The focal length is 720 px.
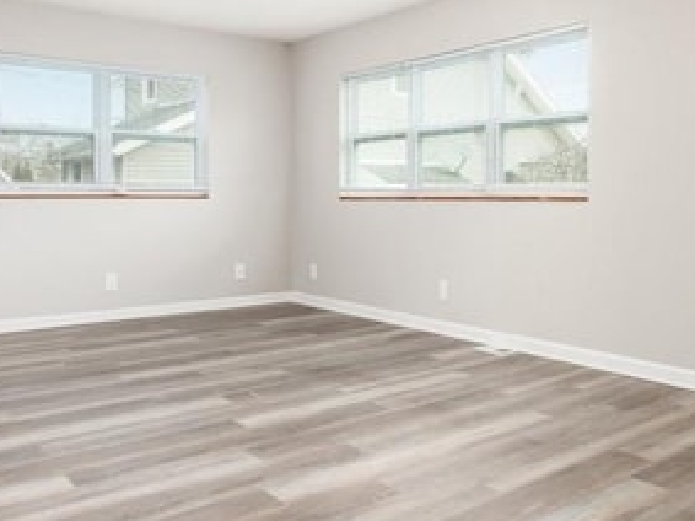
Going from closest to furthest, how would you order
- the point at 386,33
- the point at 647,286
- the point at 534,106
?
the point at 647,286 → the point at 534,106 → the point at 386,33

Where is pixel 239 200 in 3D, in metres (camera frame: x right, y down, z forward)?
(-0.91, -0.53, 6.42)

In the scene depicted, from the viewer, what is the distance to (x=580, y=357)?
3983mm

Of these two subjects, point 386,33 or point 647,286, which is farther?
point 386,33

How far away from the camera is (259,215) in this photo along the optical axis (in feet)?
21.4

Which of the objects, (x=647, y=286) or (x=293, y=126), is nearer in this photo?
(x=647, y=286)

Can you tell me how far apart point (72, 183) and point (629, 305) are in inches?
165

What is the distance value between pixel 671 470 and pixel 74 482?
2015 mm

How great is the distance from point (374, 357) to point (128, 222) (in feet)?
8.60

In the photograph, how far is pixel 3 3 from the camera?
5294 millimetres

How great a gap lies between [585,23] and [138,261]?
3879mm

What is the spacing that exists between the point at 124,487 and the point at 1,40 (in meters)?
4.00

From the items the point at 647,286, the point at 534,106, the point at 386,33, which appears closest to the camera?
the point at 647,286

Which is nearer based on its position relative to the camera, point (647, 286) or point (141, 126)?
point (647, 286)

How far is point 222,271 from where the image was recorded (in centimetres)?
638

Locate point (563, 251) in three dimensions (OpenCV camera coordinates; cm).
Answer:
(127, -5, 409)

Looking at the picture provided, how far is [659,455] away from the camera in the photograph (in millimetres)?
2525

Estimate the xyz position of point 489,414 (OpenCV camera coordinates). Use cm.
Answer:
(64, 67, 313)

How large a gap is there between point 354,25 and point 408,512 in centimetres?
447

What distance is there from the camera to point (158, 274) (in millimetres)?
6083

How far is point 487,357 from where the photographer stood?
166 inches

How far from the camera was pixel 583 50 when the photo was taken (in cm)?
401

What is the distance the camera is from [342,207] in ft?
19.8
